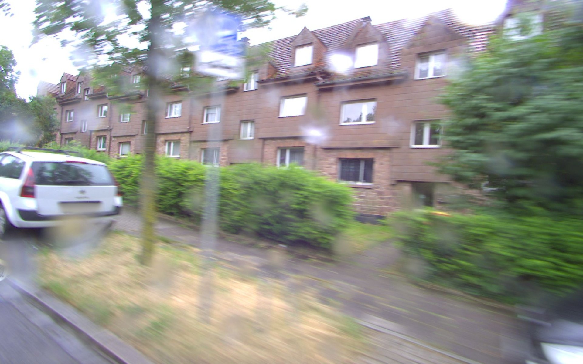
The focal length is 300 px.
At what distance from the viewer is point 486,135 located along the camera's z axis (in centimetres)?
488

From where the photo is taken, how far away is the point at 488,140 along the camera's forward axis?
16.2 feet

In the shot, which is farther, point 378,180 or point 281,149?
point 281,149

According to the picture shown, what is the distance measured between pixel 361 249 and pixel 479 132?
3486 millimetres

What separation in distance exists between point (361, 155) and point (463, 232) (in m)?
9.22

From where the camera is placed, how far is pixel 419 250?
5.35m

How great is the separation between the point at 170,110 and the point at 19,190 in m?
18.2

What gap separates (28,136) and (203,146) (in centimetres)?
1521

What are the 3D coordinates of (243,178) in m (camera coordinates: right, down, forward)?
(-1.09, -0.25, 6.72)

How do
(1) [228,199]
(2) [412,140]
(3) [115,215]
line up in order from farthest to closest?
(2) [412,140] > (1) [228,199] > (3) [115,215]

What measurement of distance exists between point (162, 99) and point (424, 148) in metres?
10.8

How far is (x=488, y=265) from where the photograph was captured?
185 inches

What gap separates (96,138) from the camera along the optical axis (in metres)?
26.4

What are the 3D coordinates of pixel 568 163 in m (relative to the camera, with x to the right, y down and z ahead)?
(4.54, -0.43, 4.93)

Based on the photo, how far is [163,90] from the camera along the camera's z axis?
13.6 feet

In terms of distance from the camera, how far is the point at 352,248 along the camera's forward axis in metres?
7.21

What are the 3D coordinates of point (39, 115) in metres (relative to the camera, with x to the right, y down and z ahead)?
(-18.67, -5.32, 22.12)

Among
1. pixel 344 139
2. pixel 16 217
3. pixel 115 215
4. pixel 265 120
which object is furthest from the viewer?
pixel 265 120

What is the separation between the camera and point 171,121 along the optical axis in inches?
820

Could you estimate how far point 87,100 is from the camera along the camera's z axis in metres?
27.8

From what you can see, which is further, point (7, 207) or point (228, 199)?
point (228, 199)

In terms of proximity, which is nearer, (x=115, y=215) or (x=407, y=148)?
(x=115, y=215)

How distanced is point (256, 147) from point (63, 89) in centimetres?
2823
